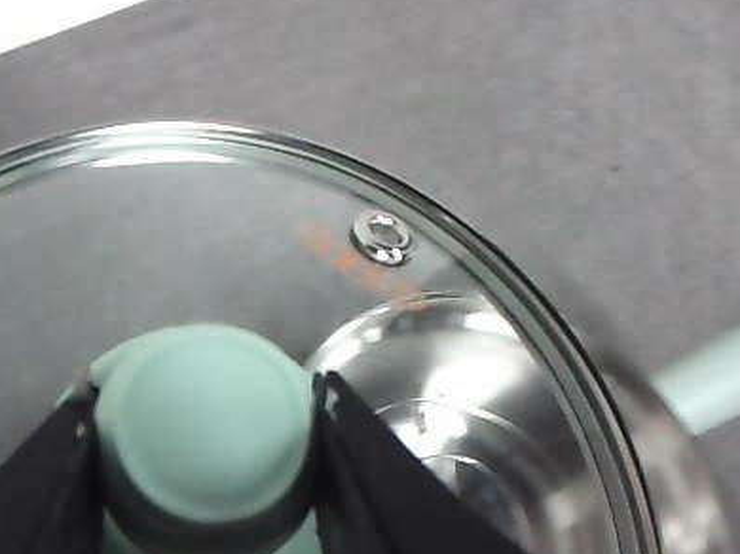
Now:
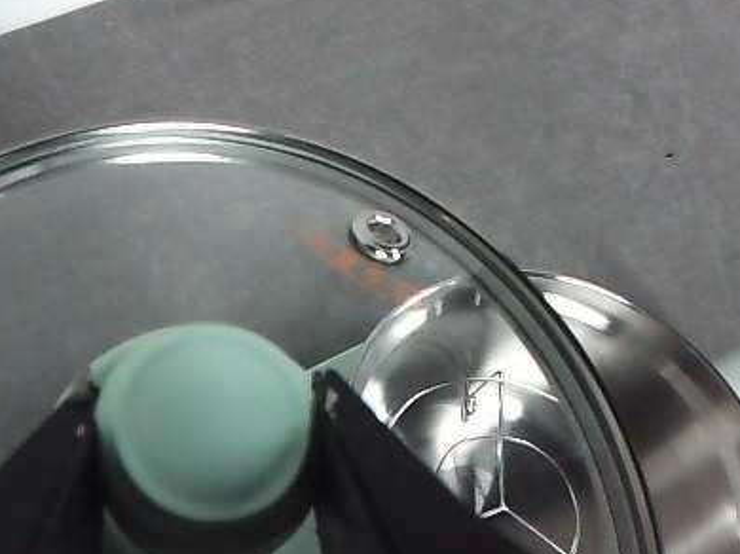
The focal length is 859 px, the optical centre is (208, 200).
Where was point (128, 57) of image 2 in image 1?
[75, 91]
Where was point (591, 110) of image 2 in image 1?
[535, 128]
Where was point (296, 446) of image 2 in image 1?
moved
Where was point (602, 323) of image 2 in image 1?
hidden
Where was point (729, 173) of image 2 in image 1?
[672, 184]
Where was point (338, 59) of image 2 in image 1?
[285, 86]
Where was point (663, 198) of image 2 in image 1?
[608, 211]
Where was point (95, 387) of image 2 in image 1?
on the gripper
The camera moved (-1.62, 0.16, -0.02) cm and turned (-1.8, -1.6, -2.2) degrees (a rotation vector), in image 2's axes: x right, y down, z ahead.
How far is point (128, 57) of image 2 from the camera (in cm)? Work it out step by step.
In image 1: (75, 91)
Lens distortion: small
With the camera's turn undone = (75, 91) rotated by (1.8, 1.6, 2.2) degrees = (104, 59)
Disparity in x = 104 − 128 = -24 px
Pixels from centre = 104 − 208 = -104 px
Depth = (focal length × move right − pixels from centre × move ahead) ÷ disparity = (859 × (-1.62) − (-104) × (-0.02)) ÷ (-24) = (-1391.58 − 2.08) ÷ (-24) = -1393.66 ÷ (-24) = 58.1 cm
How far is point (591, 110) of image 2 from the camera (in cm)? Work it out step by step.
In image 1: (535, 128)
Lens distortion: small
With the camera's turn undone = (535, 128) rotated by (1.8, 1.6, 2.2) degrees = (567, 113)
Disparity in x = 567 − 591 = -24 px
Pixels from centre = 567 − 208 = 359 px
Depth = (focal length × move right − pixels from centre × move ahead) ÷ disparity = (859 × (-1.62) − 359 × (-0.02)) ÷ (-24) = (-1391.58 − (-7.18)) ÷ (-24) = -1384.4 ÷ (-24) = 57.7 cm
